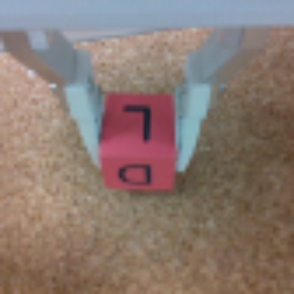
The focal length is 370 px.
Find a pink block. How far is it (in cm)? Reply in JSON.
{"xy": [138, 152], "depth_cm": 17.1}
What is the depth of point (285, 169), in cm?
19.8
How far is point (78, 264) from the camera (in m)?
0.196
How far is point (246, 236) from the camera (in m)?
0.187
